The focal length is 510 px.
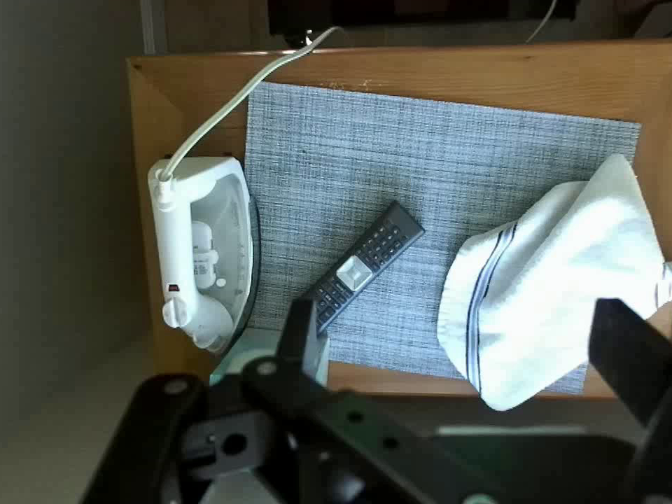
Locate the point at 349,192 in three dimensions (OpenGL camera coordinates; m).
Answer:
(0.017, 0.072, -0.621)

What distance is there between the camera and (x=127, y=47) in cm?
109.4

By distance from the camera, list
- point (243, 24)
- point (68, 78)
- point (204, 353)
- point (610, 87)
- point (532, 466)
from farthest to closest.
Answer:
point (243, 24), point (68, 78), point (204, 353), point (610, 87), point (532, 466)

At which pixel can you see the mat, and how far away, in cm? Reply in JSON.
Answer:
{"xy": [439, 154], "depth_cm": 59.7}

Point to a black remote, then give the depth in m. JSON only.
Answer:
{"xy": [355, 272], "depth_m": 0.612}

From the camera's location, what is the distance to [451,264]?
61.9 centimetres

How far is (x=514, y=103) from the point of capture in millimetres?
576

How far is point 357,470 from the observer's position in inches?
3.22

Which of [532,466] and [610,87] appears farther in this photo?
[610,87]

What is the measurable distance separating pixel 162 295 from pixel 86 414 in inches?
12.42

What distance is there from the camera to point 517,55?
565 millimetres

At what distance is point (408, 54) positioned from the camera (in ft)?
1.908

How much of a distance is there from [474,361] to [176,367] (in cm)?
39.6

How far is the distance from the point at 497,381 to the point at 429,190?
24.9 centimetres

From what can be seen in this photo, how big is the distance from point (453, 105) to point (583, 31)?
2.469ft

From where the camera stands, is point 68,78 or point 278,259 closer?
point 278,259

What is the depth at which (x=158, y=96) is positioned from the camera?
62.8 cm

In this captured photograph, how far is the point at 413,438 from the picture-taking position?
0.087 meters

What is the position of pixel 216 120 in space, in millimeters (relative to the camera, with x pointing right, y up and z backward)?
(-114, 126, -499)
